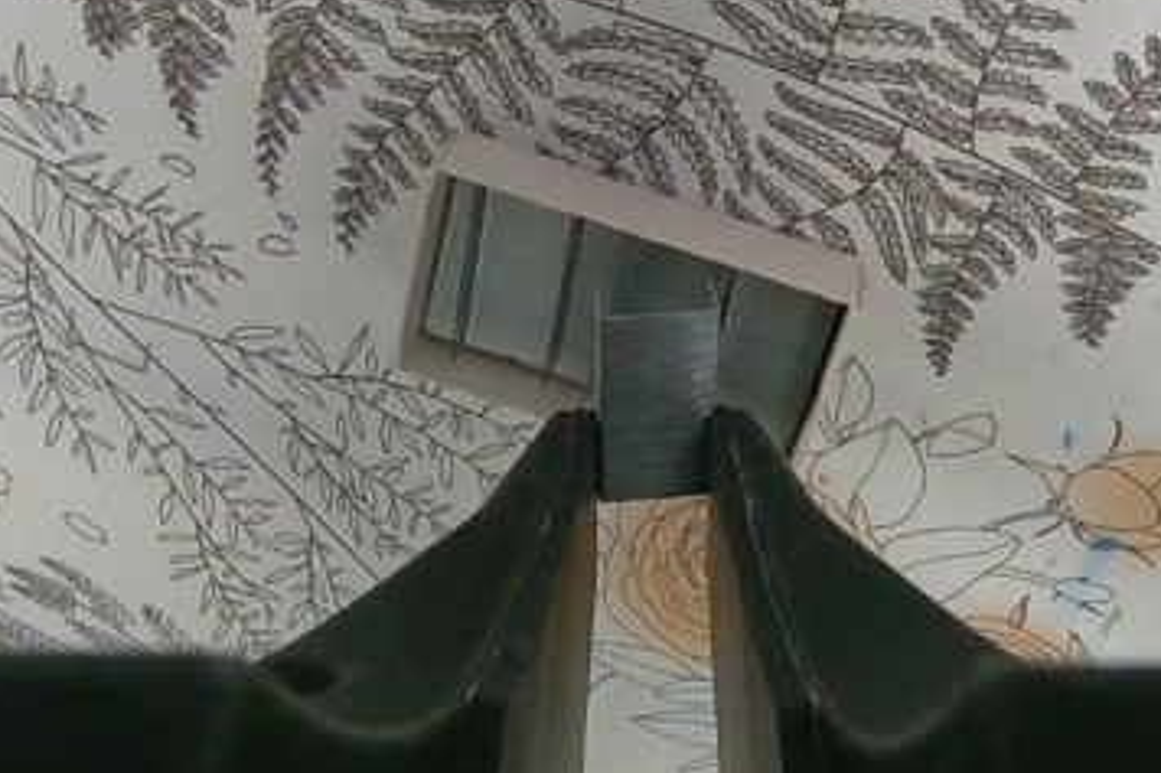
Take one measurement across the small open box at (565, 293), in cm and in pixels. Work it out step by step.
True span ≈ 5.2 cm
Opposite edges: (422, 249), (824, 374)
Apparent span = sqrt((824 - 422)^2 + (374 - 249)^2) = 421 px
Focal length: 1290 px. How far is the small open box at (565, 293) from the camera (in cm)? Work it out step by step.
Distance = focal length * true span / apparent span = 1290 * 5.2 / 421 = 15.9 cm
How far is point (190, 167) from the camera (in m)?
0.174
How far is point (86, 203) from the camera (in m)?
0.180
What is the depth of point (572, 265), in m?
0.158
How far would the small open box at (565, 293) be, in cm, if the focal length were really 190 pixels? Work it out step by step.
Distance = focal length * true span / apparent span = 190 * 5.2 / 421 = 2.3 cm
